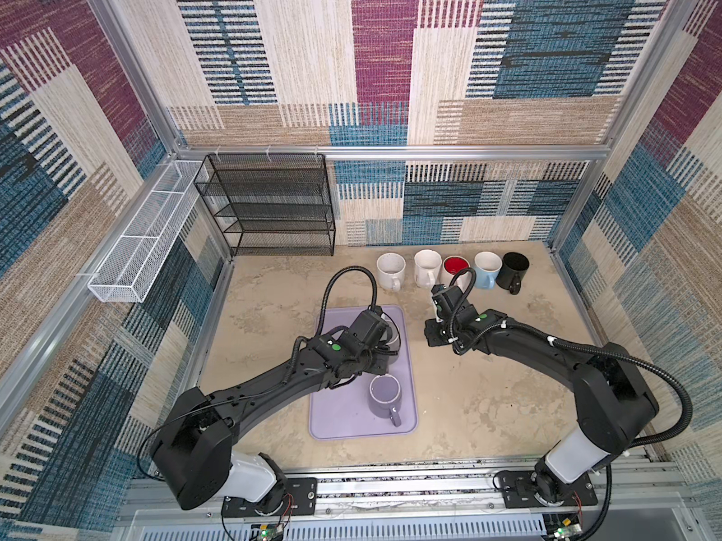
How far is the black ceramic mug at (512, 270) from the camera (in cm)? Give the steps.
Real span ≈ 12.0 cm
Opposite edges: (505, 288), (519, 252)
Apparent span = √((519 - 505)² + (288 - 252)²) = 39 px
Focal length ≈ 340 px
Distance = focal length · real span / apparent span = 340 · 12.0 / 39 = 104.6 cm
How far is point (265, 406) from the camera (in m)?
0.483
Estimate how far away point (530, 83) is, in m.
0.845
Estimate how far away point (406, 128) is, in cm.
93.2
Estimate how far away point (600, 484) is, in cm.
76.3
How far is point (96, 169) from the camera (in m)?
0.697
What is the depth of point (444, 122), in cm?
92.3
